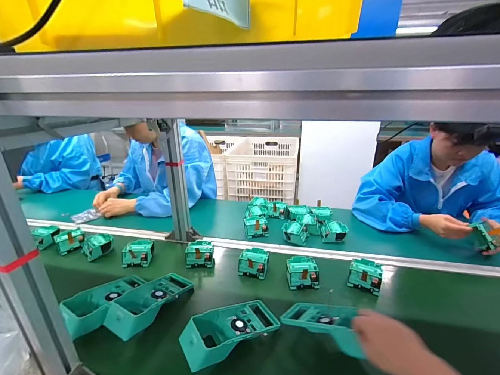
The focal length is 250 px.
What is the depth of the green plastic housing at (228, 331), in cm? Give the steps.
Endpoints: (181, 349), (272, 313)
Physical size ~ 19.4 cm
Size in the image = sqrt((272 - 181)**2 + (349 - 313)**2) = 98 px
Distance = focal length * physical size / size in the image = 250 * 19.4 / 98 = 49.5 cm
